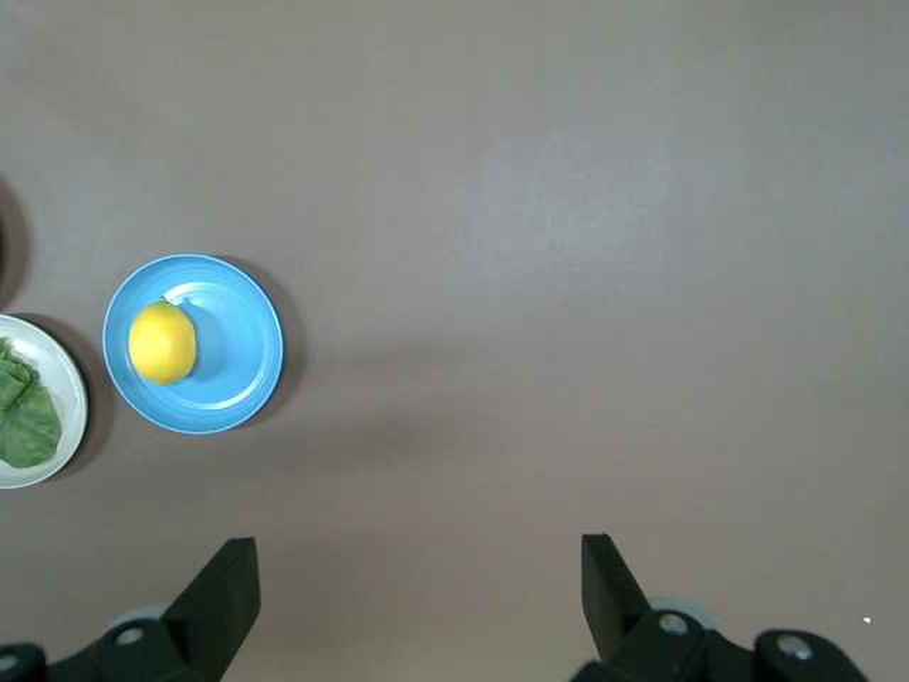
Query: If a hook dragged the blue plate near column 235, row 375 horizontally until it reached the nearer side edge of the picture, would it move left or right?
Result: left
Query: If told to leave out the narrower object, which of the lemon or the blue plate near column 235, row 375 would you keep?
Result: the blue plate
